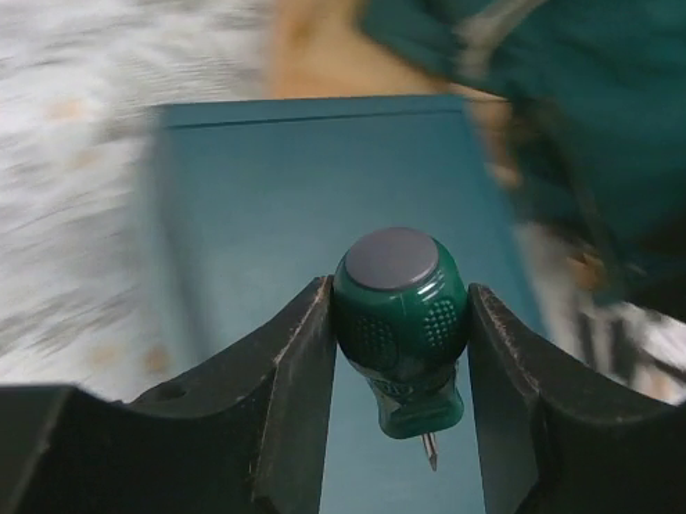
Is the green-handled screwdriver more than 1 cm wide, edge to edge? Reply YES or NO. YES
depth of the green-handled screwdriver about 12 cm
